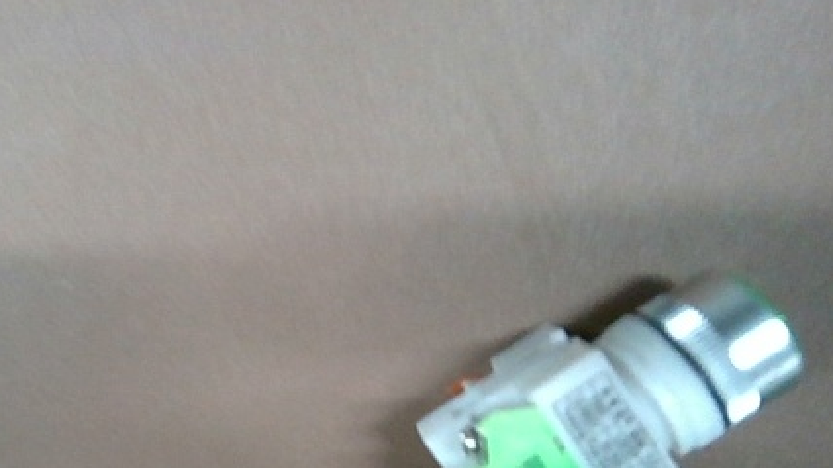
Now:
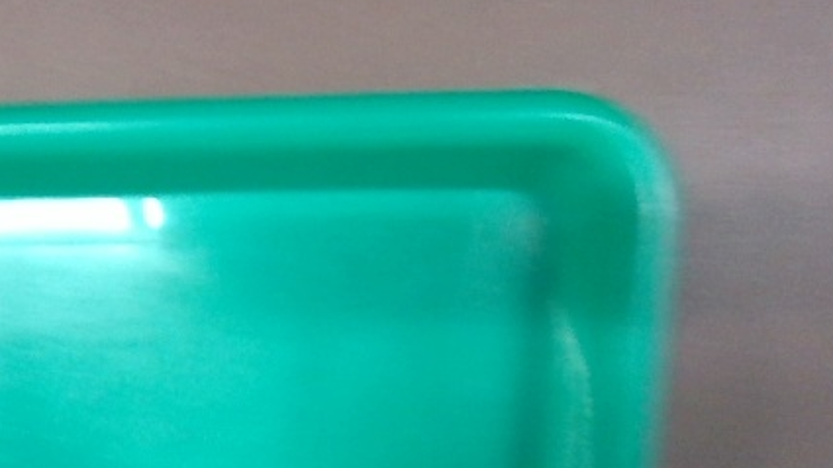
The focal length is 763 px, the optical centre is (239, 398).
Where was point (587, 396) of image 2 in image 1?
out of view
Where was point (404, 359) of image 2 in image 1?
out of view
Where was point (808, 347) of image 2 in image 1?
out of view
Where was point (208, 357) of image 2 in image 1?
out of view
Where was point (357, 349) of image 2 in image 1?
out of view
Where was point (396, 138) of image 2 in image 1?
out of view
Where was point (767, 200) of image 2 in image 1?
out of view
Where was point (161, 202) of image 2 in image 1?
out of view
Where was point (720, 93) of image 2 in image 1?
out of view
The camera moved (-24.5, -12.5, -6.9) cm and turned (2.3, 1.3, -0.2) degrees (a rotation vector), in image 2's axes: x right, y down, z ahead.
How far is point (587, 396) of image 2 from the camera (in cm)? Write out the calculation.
Same point in image 1: out of view, so can't triangulate
Estimated depth ≈ 19.5 cm
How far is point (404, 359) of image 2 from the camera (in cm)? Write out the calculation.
Same point in image 1: out of view, so can't triangulate
Estimated depth ≈ 21.2 cm
